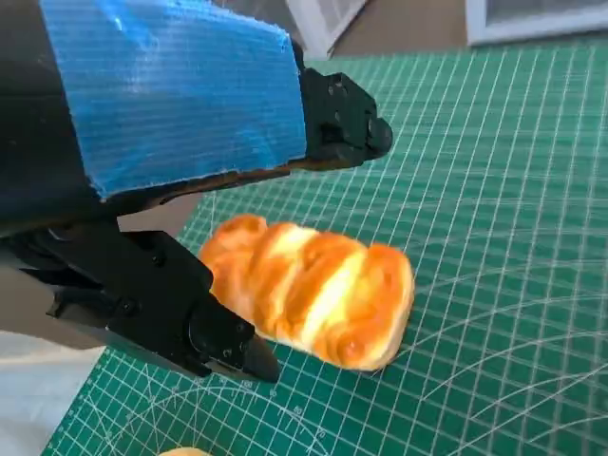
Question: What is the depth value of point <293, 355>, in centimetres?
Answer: Depth: 18.9 centimetres.

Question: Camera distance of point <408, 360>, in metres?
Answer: Estimated at 0.166 metres.

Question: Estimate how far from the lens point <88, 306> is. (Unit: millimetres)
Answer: It's roughly 78 millimetres from the lens.

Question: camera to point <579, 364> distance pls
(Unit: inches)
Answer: The camera is 5.5 inches from point <579, 364>.

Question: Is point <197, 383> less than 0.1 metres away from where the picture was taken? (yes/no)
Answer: no

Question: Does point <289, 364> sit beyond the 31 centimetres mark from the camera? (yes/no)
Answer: no

